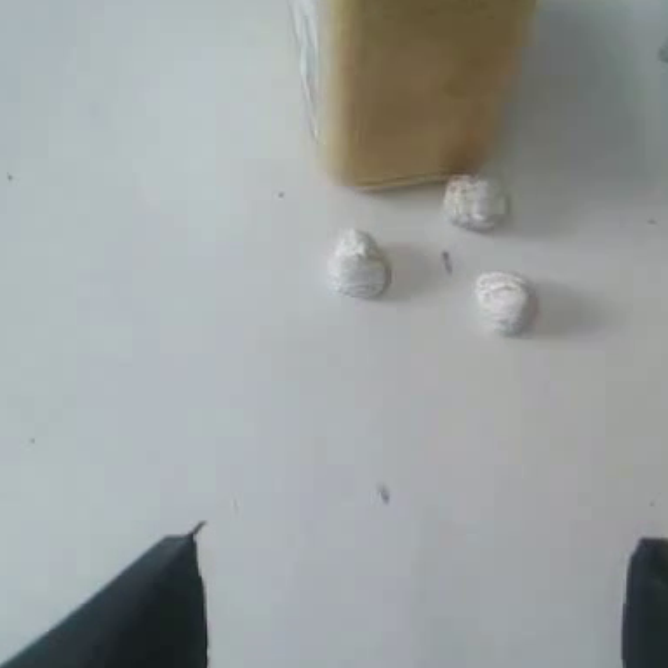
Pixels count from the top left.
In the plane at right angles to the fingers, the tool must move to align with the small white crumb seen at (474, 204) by 18 mm to the right and 28 mm up.
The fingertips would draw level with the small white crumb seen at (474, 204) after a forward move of 159 mm.
